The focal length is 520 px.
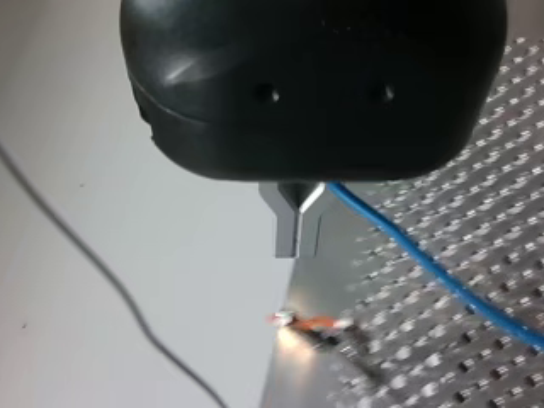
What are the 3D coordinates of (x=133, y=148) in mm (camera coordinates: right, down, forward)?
(-148, -59, 549)

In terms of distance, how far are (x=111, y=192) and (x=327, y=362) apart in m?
0.29

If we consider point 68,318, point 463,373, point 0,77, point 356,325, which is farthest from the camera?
point 0,77

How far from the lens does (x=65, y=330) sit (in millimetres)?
470

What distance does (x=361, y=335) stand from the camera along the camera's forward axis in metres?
0.37

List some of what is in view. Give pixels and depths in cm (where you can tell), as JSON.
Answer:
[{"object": "grey wire", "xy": [62, 230]}, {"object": "cable", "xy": [442, 281]}, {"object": "orange clip", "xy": [313, 323], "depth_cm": 38.5}]

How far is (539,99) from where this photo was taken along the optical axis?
1.335ft

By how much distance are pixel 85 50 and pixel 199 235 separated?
30.6cm

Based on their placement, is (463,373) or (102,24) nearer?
(463,373)

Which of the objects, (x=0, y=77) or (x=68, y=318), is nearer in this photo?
(x=68, y=318)

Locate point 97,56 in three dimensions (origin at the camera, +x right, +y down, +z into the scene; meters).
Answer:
(-0.208, -0.175, 0.619)

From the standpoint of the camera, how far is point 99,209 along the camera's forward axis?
520 millimetres

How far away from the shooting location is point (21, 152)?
584 millimetres

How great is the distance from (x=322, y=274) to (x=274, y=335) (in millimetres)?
61

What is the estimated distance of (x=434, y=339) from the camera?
35.5 cm

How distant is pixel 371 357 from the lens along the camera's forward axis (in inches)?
14.26

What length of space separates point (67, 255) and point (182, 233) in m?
0.12

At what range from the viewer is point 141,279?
0.47 metres
